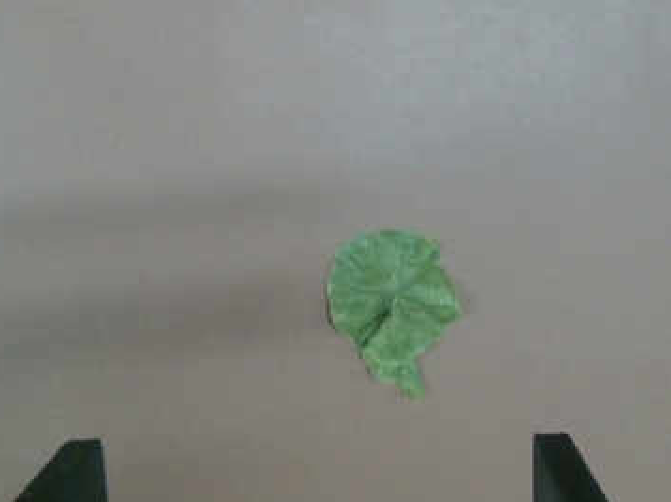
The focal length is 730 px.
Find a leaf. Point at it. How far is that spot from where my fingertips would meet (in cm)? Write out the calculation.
Where the fingertips would meet: pixel (321, 446), depth ≈ 16.4 cm
Leaf: pixel (391, 296), depth ≈ 60.6 cm
Forward = object depth - fingertip depth = 60.6 - 16.4 = 44.2 cm
Right of the fingertips ≈ 3.0 cm
Down from the fingertips ≈ 3.5 cm
Distance = √(forward² + right² + down²) = √(44.2² + 3.0² + 3.5²) = 44.4 cm
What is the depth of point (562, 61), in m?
0.594
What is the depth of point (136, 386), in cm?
61.6
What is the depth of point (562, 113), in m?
0.599
